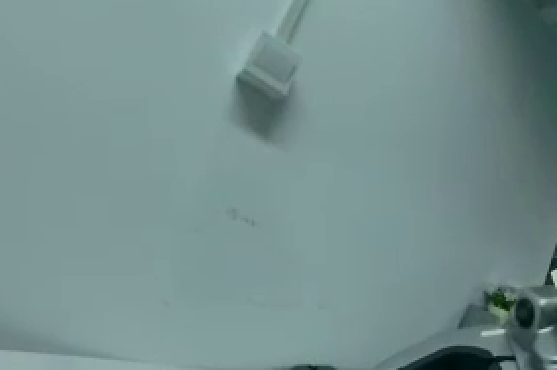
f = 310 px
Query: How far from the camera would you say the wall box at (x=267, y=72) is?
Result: 46.1 cm
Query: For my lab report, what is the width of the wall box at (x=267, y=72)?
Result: 7.8 cm
